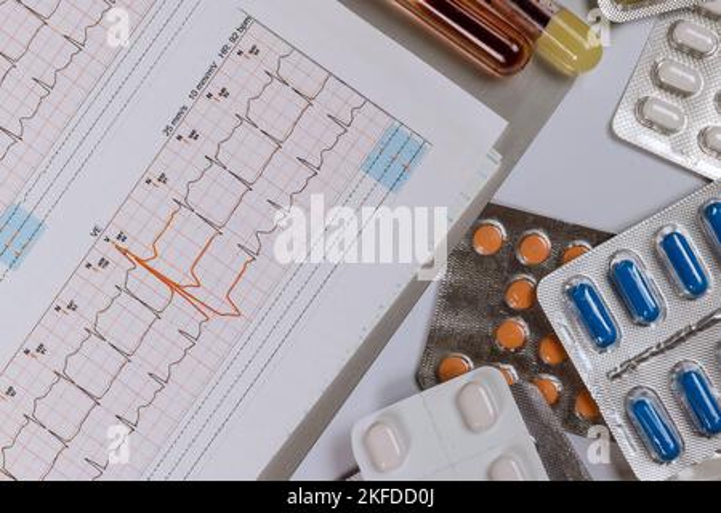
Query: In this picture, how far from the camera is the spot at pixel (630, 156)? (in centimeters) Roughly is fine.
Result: 33 centimeters
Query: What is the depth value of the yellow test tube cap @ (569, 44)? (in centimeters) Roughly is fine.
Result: 32 centimeters
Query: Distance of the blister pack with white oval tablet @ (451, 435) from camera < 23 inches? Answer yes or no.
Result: Yes
